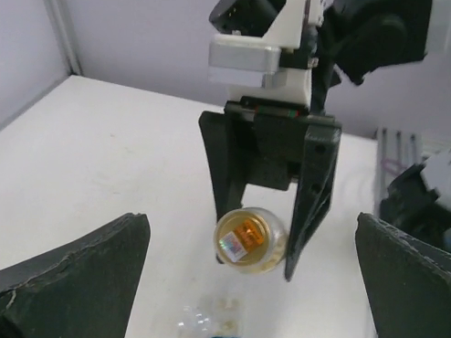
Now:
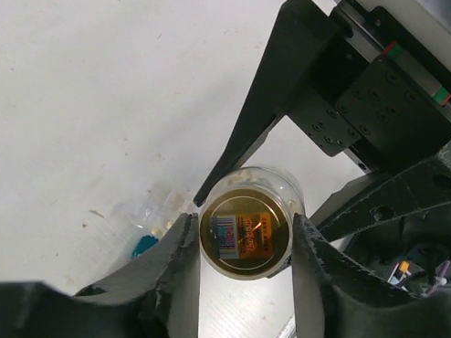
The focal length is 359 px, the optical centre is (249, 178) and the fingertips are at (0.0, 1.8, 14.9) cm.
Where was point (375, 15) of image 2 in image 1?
[244, 100]
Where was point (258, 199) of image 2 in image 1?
[239, 216]
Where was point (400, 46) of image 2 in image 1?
[261, 105]
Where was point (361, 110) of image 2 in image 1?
[271, 146]
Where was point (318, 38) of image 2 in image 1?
[222, 124]
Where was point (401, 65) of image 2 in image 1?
[266, 112]
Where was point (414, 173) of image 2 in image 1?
[307, 155]
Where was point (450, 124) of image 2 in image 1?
[304, 122]
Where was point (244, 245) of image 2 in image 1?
[245, 243]
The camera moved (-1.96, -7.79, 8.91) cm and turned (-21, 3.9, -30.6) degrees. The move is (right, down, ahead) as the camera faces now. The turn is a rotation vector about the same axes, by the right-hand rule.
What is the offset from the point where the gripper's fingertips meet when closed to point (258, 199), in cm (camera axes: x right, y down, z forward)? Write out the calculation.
In image 1: (239, 216)
Lens distortion: small
Corrected for the turn = (239, 216) rotated by (21, -3.9, 30.6) degrees = (232, 71)
Parallax in y = 71 − 199 = -128 px
Pixels from centre = 71 − 178 = -107 px
Depth = (focal length × move down − pixels from centre × move ahead) ÷ parallax = (359 × (-7.79) − (-107) × 8.91) ÷ (-128) = (-2796.61 − (-953.37)) ÷ (-128) = -1843.24 ÷ (-128) = 14.4 cm
Right of the camera = (x − centre x) × depth ÷ focal length = (258 − 249) × 14.4 ÷ 359 = 0.4 cm
Down from the camera = (y − centre y) × depth ÷ focal length = (199 − 178) × 14.4 ÷ 359 = 0.8 cm
Offset = (right, down, depth) − fingertips = (0.4, 0.8, 14.4) − (0.0, 1.8, 14.9) = (0.4, -1.0, -0.5) cm
Is that point where the fingertips would close? yes
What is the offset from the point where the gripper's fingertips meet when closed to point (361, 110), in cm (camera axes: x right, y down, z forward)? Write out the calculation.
In image 1: (271, 146)
Lens distortion: small
Corrected for the turn = (271, 146) rotated by (21, -3.9, 30.6) degrees = (300, 21)
Parallax in y = 21 − 110 = -89 px
Pixels from centre = 21 − 178 = -157 px
Depth = (focal length × move down − pixels from centre × move ahead) ÷ parallax = (359 × (-7.79) − (-157) × 8.91) ÷ (-89) = (-2796.61 − (-1398.87)) ÷ (-89) = -1397.74 ÷ (-89) = 15.7 cm
Right of the camera = (x − centre x) × depth ÷ focal length = (361 − 249) × 15.7 ÷ 359 = 4.9 cm
Down from the camera = (y − centre y) × depth ÷ focal length = (110 − 178) × 15.7 ÷ 359 = -3.0 cm
Offset = (right, down, depth) − fingertips = (4.9, -3.0, 15.7) − (0.0, 1.8, 14.9) = (4.9, -4.8, 0.8) cm
Is that point where the fingertips would close? no
